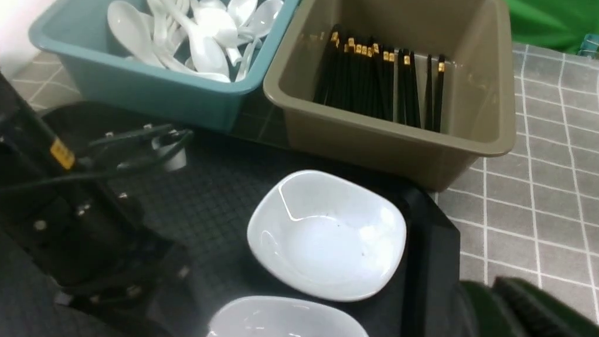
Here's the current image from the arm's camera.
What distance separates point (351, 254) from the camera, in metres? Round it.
Estimated at 0.46 metres.
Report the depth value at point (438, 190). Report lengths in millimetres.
517 millimetres.
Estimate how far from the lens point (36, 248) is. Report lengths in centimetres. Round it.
That's 30 centimetres.
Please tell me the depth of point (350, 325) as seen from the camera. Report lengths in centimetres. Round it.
Looks like 39 centimetres.
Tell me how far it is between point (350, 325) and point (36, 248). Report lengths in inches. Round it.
About 9 inches.
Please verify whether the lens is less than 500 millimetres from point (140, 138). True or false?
true
